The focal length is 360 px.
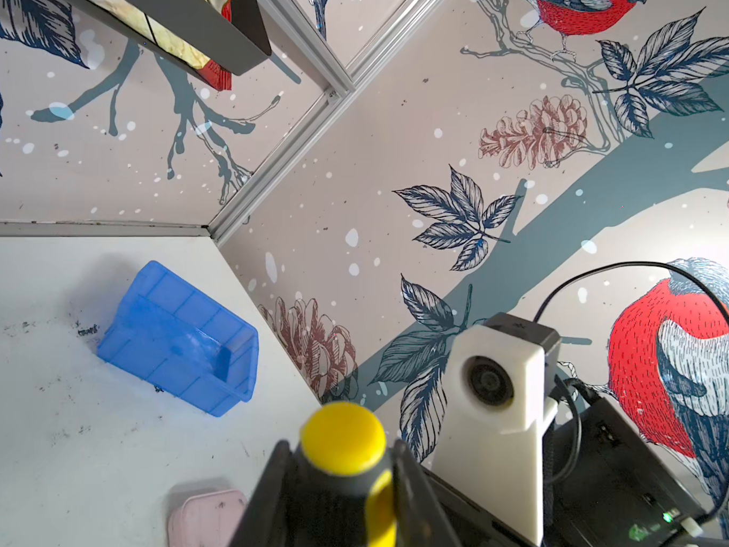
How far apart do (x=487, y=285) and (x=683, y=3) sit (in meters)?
0.490

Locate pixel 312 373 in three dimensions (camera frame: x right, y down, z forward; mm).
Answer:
(-119, 203, 805)

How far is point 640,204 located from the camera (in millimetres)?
599

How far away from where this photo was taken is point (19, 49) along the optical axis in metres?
0.317

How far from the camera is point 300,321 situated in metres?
0.799

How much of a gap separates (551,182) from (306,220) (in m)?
0.466

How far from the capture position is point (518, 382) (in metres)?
0.150

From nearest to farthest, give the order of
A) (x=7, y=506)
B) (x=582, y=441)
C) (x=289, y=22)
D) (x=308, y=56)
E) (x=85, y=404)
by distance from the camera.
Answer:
(x=582, y=441), (x=7, y=506), (x=85, y=404), (x=289, y=22), (x=308, y=56)

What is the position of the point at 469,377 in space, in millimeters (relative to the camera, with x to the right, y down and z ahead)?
(46, 42, 166)

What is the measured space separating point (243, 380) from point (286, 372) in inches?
6.94

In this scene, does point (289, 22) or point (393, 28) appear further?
point (393, 28)

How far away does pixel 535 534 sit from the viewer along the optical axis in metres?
0.173

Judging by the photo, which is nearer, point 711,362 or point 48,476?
point 48,476

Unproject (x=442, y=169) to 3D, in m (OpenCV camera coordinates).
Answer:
(0.144, -0.184, 0.679)

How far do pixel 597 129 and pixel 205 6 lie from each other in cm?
61.4

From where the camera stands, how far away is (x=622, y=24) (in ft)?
1.891

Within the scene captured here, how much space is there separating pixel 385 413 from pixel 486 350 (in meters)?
0.652

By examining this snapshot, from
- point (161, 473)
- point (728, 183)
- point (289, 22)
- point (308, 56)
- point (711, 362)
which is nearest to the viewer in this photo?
point (161, 473)

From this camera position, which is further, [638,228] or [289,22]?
[638,228]

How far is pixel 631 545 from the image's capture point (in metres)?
0.205

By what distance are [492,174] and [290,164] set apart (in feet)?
1.341

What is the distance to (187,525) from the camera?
0.363 meters

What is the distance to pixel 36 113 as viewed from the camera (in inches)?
14.65
